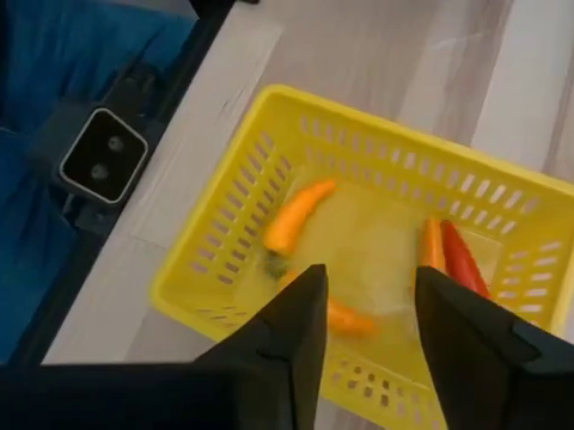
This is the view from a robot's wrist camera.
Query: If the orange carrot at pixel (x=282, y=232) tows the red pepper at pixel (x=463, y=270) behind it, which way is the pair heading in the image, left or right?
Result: left
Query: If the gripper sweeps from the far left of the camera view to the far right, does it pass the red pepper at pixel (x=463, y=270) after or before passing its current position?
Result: after
